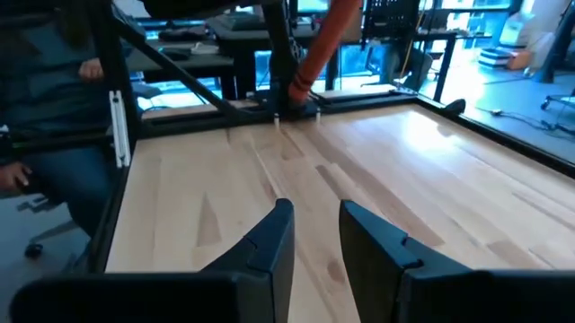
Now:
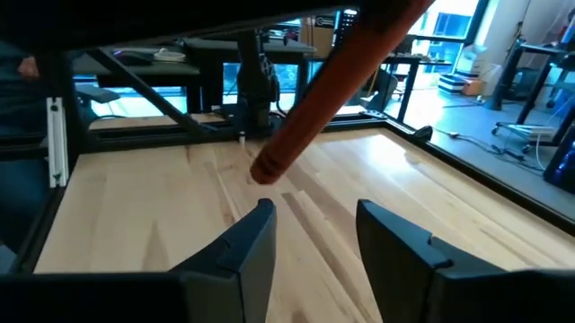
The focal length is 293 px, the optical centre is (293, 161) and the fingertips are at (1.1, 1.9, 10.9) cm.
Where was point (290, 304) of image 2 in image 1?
[327, 255]
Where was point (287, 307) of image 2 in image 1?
[324, 257]
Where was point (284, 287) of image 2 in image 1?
[319, 242]
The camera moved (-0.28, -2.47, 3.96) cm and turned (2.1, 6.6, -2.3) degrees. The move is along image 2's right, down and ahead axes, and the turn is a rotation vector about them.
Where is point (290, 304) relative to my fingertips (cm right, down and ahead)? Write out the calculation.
Match in image 1: (327, 255)
Lens distortion: small
Corrected for the turn = (327, 255) rotated by (-2.1, -6.6, 2.3) degrees = (289, 267)
Shift in y = 267 - 304 = -37 px
Pixels from centre = 267 - 161 = 106 px
Depth = (focal length * move down - pixels from centre * move ahead) / shift = (293 * (-2.47) - 106 * 3.96) / (-37) = (-723.71 - 419.76) / (-37) = -1143.47 / (-37) = 30.9 cm
Right of the camera = (x - centre x) * depth / focal length = (290 - 293) * 30.9 / 293 = -0.3 cm
Down from the camera = (y - centre y) * depth / focal length = (304 - 161) * 30.9 / 293 = 15.1 cm
From the fingertips = (right, down, depth) - fingertips = (-0.3, 15.1, 30.9) - (1.1, 1.9, 10.9) = (-1.4, 13.2, 20.0) cm
Is that point where the fingertips would close? no
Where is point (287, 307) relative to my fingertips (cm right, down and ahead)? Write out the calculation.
Match in image 1: (324, 257)
Lens distortion: small
Corrected for the turn = (324, 257) rotated by (-2.1, -6.6, 2.3) degrees = (286, 269)
Shift in y = 269 - 307 = -38 px
Pixels from centre = 269 - 161 = 108 px
Depth = (focal length * move down - pixels from centre * move ahead) / shift = (293 * (-2.47) - 108 * 3.96) / (-38) = (-723.71 - 427.68) / (-38) = -1151.39 / (-38) = 30.3 cm
Right of the camera = (x - centre x) * depth / focal length = (287 - 293) * 30.3 / 293 = -0.6 cm
Down from the camera = (y - centre y) * depth / focal length = (307 - 161) * 30.3 / 293 = 15.1 cm
From the fingertips = (right, down, depth) - fingertips = (-0.6, 15.1, 30.3) - (1.1, 1.9, 10.9) = (-1.7, 13.2, 19.4) cm
Is that point where the fingertips would close? no
